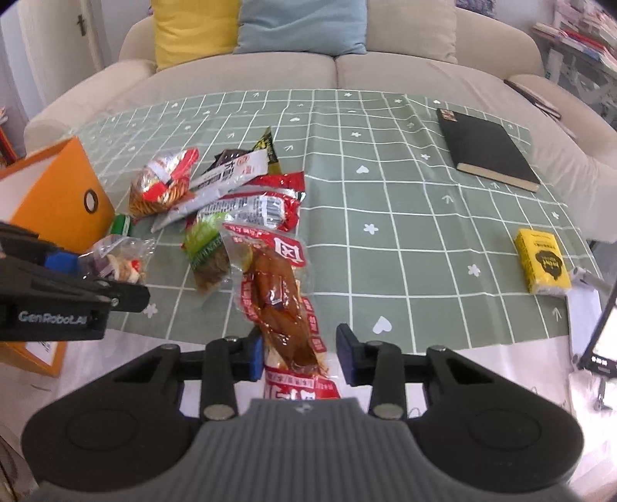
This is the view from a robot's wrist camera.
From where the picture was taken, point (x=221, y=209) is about 252 millimetres away.
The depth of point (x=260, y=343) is 108 millimetres.
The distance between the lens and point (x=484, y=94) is 529 millimetres.
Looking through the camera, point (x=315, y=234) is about 258 millimetres away.
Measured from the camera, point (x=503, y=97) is 544 millimetres away.
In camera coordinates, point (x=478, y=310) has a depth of 204 millimetres.
